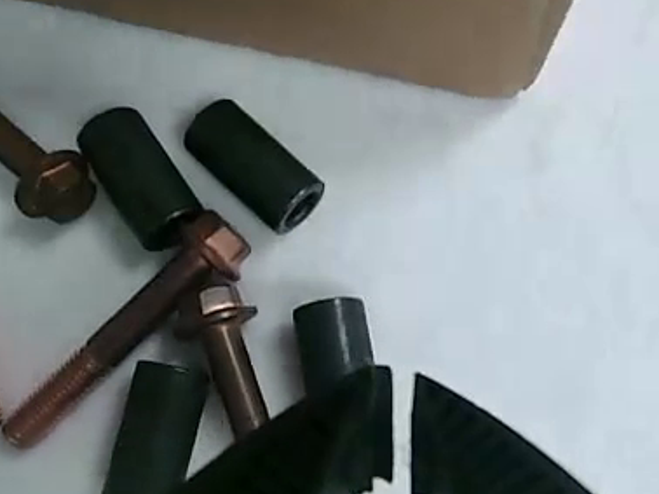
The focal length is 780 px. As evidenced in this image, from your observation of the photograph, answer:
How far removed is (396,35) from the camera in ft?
0.621

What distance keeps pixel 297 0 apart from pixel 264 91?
35 mm

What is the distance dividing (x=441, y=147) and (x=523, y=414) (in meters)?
0.073

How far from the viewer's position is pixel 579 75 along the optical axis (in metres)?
0.210

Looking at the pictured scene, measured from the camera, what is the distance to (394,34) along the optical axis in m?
0.189

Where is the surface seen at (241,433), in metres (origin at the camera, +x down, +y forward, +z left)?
(0.044, 0.188, 0.021)

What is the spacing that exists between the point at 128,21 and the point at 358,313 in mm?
105

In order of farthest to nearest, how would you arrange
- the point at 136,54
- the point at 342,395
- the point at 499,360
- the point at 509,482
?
1. the point at 136,54
2. the point at 499,360
3. the point at 342,395
4. the point at 509,482

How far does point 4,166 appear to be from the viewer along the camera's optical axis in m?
0.213

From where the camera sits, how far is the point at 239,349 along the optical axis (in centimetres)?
19.2

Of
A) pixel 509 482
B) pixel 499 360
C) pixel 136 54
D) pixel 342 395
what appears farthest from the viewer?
pixel 136 54

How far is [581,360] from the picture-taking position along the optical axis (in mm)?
191

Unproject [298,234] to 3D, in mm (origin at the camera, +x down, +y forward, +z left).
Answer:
(-3, 208, 8)

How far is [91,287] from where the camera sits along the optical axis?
0.689 ft

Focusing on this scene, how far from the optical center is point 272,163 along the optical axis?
199 mm

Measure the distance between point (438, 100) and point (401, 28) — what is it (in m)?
0.032

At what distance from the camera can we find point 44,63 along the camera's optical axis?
228 mm

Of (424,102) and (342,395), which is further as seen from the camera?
(424,102)

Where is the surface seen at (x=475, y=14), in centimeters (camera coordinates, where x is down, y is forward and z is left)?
(-5.0, 16.9, -3.1)

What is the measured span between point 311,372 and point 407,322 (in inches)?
1.11

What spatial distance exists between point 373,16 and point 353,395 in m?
0.095

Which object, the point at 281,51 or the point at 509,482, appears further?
the point at 281,51
